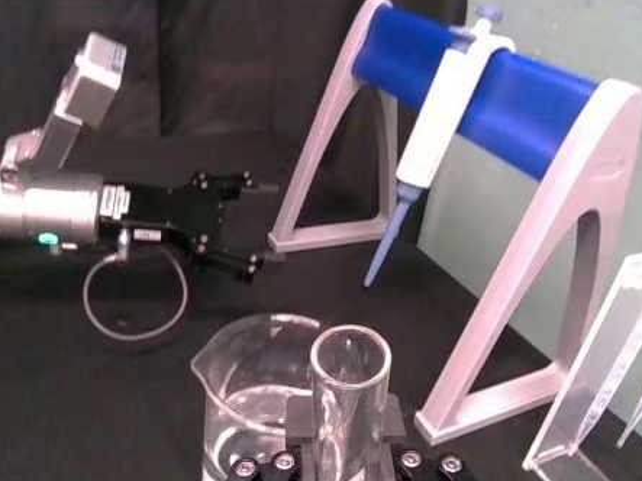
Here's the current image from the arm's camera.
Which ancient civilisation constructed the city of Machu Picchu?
The Inca civilisation
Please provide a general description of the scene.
A laboratory-style workspace with a dark surface contains clear glassware in the foreground and a pipette resting on a stand with a blue crossbar. A robotic arm with a black gripper extends from the left, and a clear transparent structure is partly visible at the lower right.
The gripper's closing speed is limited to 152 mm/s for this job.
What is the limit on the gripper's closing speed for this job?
The gripper's closing speed is limited to 152 mm/s.
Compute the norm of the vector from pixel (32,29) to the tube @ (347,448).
Approx. 760mm.
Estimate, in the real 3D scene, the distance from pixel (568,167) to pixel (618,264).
Approx. 508mm.
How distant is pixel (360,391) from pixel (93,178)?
Approx. 368mm.
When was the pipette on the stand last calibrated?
The photo cannot show when the pipette was last calibrated.
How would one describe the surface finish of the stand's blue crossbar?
Smooth and plain
